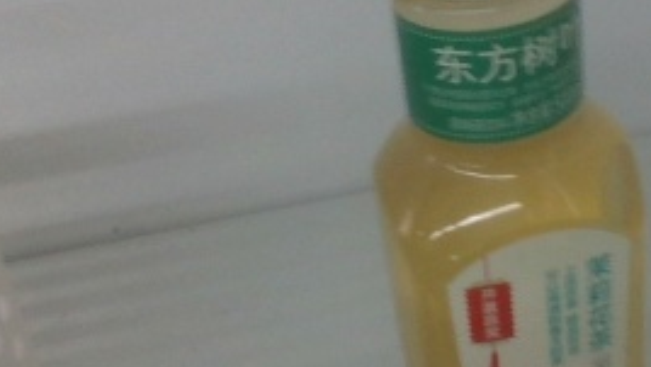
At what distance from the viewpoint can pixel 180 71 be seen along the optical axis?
461 millimetres

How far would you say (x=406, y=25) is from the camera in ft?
0.762

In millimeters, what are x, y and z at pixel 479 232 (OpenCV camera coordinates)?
(34, 11, 239)

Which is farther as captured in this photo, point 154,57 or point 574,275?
point 154,57

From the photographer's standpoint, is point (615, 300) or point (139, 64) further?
point (139, 64)

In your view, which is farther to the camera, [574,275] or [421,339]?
[421,339]

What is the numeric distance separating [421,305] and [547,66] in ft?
0.209

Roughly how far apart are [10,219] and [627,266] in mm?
326

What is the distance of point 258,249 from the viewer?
0.479 metres

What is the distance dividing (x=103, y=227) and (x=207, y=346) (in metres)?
0.097

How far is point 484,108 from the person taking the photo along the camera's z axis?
231 millimetres

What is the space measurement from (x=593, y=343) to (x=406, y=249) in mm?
52

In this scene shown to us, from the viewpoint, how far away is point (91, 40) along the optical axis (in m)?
0.450

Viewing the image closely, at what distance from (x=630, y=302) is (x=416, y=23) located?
86 millimetres

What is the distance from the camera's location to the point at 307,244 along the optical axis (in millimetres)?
475

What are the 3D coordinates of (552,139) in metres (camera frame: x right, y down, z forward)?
(0.049, -0.010, 0.236)

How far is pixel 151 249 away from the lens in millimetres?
495

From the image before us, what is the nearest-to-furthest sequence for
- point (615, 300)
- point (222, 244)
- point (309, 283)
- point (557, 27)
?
point (557, 27), point (615, 300), point (309, 283), point (222, 244)

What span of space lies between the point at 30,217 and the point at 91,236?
26 mm

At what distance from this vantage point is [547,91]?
0.756 feet

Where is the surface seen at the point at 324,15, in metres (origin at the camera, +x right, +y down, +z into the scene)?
(0.000, -0.067, 0.448)

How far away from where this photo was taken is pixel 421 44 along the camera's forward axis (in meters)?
0.231

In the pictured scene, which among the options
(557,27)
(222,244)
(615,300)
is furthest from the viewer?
(222,244)
